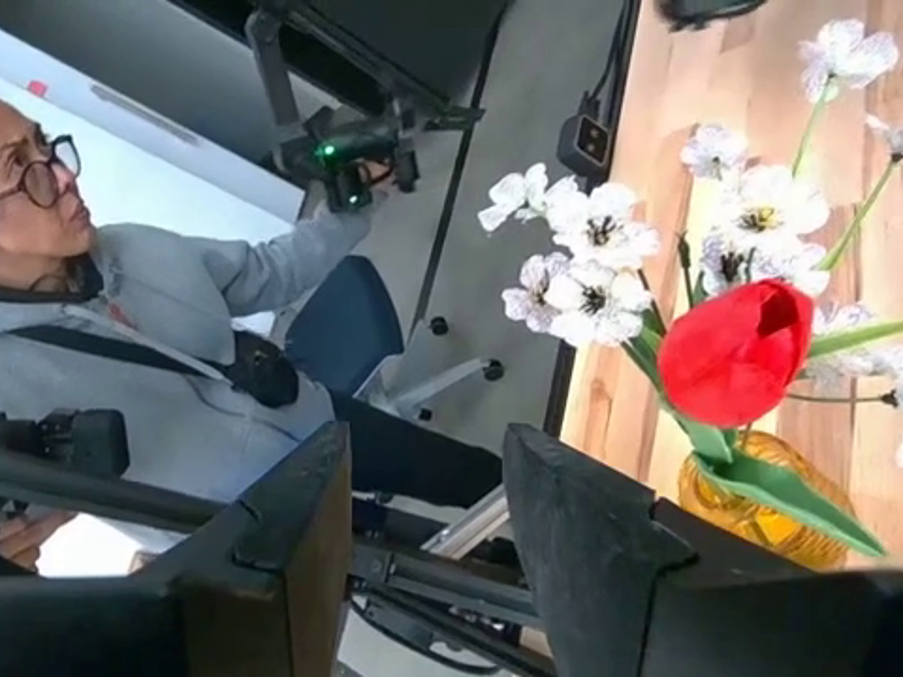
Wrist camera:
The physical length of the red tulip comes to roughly 4.0 cm.
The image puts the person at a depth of 58.5 cm.
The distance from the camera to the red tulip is 13.7 cm.
